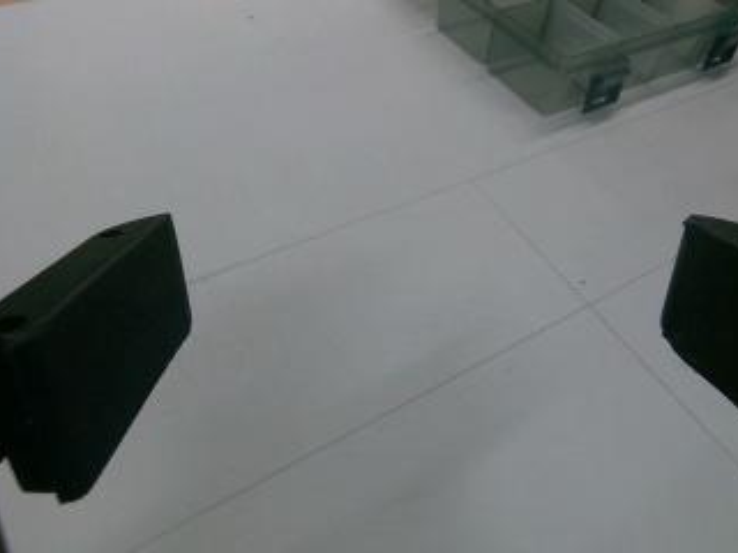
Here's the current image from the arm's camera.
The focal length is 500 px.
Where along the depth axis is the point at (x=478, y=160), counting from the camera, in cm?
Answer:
28.0 cm
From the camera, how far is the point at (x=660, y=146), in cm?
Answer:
29.4 cm
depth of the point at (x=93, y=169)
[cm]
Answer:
26.3 cm
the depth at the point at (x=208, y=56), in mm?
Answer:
333 mm
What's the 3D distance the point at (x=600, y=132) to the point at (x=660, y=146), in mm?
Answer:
36 mm
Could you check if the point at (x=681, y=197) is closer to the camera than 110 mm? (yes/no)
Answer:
no
